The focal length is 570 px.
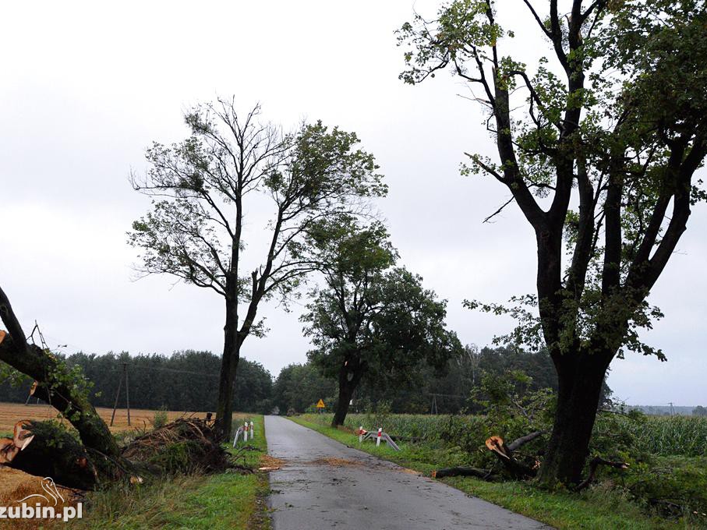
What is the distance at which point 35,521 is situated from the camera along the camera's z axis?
770 centimetres

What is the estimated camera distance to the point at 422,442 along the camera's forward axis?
21977 millimetres

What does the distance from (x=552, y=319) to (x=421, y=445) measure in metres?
11.3

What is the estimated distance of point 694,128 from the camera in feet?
32.2

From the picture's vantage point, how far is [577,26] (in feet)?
38.9

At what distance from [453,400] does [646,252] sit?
234 ft

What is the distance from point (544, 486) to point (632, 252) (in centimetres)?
502

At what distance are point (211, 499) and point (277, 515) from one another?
1200mm

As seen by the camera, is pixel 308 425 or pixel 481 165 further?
pixel 308 425

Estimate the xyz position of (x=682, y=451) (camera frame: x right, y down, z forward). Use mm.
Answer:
(10854, 6163, 18941)

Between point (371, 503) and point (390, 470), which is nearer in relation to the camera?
point (371, 503)

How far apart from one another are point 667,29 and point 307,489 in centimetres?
1000

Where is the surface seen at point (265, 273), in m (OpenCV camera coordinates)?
(-3.48, 0.33, 22.53)

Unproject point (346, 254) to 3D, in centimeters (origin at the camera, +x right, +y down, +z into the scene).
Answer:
(-28, -42, 2275)

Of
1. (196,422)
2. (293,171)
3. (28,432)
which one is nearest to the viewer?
(28,432)

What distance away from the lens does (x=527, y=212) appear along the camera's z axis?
12441 millimetres

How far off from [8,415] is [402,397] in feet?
152

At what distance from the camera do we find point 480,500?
10.2m

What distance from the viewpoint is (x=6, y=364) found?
26.3 feet

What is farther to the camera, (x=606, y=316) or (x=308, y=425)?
(x=308, y=425)

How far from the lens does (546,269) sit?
38.8 feet

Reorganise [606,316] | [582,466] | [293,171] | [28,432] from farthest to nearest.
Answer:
[293,171]
[582,466]
[606,316]
[28,432]

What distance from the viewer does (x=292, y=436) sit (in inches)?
1292
